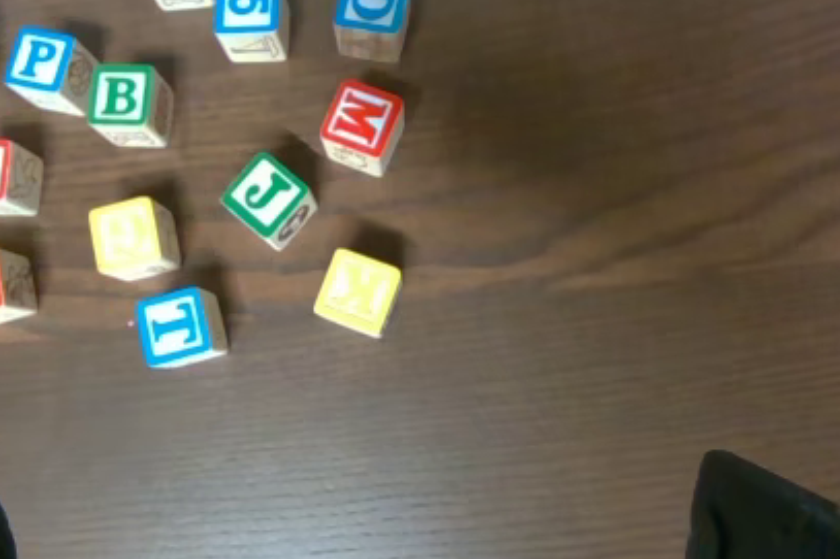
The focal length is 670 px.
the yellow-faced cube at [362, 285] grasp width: 1.3 inches
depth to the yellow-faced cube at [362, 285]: 11.3 inches
